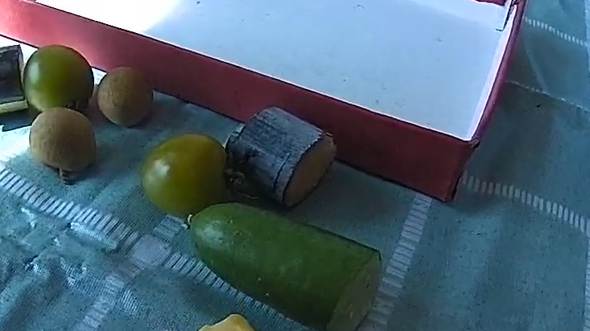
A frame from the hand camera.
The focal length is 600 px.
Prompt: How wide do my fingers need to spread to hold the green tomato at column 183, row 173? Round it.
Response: approximately 3 cm

